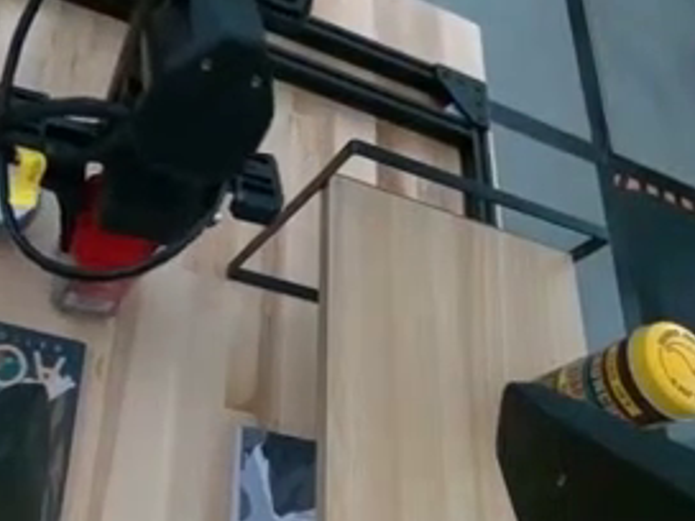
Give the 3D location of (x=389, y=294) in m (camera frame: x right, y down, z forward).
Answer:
(0.023, 0.021, 0.512)

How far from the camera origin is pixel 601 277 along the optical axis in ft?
6.57

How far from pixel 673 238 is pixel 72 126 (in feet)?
6.54

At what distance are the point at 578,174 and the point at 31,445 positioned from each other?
219.2cm

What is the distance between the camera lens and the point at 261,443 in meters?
0.58

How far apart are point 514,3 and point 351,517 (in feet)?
7.18

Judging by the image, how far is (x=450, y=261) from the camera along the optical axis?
1.810ft

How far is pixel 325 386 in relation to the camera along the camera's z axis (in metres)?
0.46

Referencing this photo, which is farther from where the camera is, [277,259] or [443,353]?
[277,259]

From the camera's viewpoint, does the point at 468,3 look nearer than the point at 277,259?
No

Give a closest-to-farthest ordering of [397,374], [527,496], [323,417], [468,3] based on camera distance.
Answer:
[527,496], [323,417], [397,374], [468,3]

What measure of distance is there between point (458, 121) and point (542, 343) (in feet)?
1.05

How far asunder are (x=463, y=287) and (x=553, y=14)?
2112 millimetres

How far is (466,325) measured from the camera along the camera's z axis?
533 millimetres

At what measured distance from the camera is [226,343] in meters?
0.60

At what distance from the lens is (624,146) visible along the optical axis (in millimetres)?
2354

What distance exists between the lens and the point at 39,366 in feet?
1.69

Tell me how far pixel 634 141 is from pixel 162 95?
220.7cm

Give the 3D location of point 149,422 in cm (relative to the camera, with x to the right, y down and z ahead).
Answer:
(-13.2, 10.8, 54.4)

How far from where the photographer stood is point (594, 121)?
2.33 m

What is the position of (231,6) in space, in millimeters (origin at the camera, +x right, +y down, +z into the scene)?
(-51, -109, 358)

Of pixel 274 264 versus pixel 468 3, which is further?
pixel 468 3

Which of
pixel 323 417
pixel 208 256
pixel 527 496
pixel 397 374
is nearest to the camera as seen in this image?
pixel 527 496
